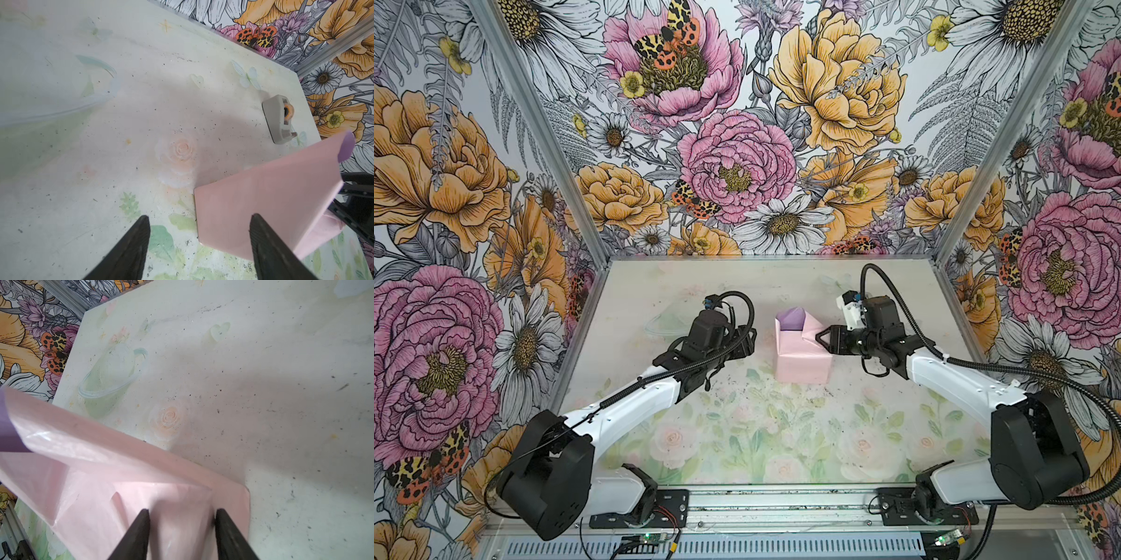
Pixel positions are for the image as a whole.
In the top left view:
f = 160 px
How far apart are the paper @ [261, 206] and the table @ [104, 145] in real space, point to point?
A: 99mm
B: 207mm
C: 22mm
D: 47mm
B
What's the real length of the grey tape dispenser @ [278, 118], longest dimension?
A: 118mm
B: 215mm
A
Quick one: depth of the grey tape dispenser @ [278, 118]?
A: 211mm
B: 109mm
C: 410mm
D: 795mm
C
